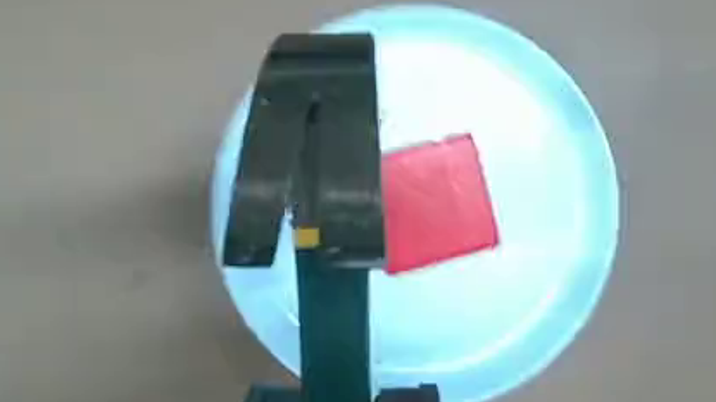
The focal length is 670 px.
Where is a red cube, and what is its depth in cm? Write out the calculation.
Location: (437, 204)
Opposite edges: (416, 147), (445, 261)
Apparent size = √((445 - 416)² + (261 - 147)²) = 118 px
True size ≈ 4.7 cm
Distance = focal length × true size / apparent size = 670 × 4.7 / 118 = 26.7 cm
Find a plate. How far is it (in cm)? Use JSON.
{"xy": [554, 133], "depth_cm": 31.7}
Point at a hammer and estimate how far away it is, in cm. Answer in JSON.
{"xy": [321, 256], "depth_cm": 10.4}
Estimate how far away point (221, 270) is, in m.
0.315
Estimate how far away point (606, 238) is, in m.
0.316
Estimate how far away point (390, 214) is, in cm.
26.8
